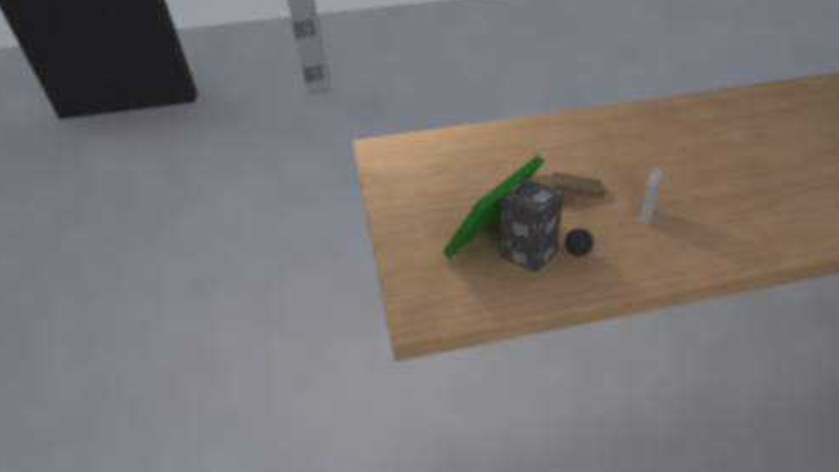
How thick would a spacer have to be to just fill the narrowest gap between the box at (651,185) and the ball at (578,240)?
roughly 0.11 m
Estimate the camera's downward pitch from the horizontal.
roughly 36°
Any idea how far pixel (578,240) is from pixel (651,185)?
roughly 0.15 m
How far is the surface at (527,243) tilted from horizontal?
roughly 90°
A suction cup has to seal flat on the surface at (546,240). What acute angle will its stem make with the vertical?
roughly 90°
